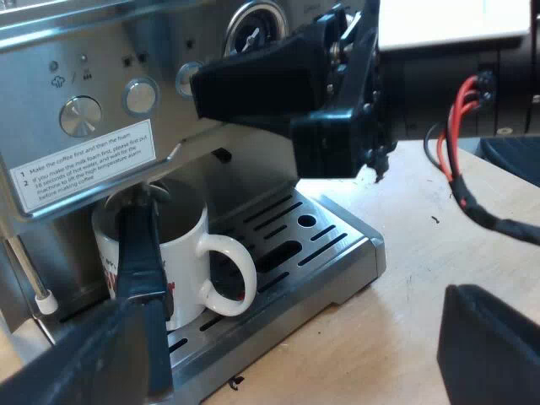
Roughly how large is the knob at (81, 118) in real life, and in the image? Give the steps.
True size ≈ 1.9 cm
Edge pixels: (81, 96), (81, 137)
Size in the image = 137 - 96 = 41 px
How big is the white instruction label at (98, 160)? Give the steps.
True size ≈ 6.8 cm
Edge pixels: (16, 191), (153, 141)
Size in the image = √((153 - 16)² + (191 - 141)²) = 146 px
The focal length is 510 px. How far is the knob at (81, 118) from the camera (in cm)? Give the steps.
Depth = focal length · true size / size in the image = 510 · 1.9 / 41 = 23.6 cm
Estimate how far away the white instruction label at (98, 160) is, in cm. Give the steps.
Depth = focal length · true size / size in the image = 510 · 6.8 / 146 = 23.8 cm
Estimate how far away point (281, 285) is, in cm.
44.6
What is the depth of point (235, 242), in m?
0.365
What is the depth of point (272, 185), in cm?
53.9
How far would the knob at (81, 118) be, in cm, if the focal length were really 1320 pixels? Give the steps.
Depth = focal length · true size / size in the image = 1320 · 1.9 / 41 = 61.2 cm
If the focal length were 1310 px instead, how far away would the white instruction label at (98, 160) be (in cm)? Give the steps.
Depth = focal length · true size / size in the image = 1310 · 6.8 / 146 = 61.0 cm
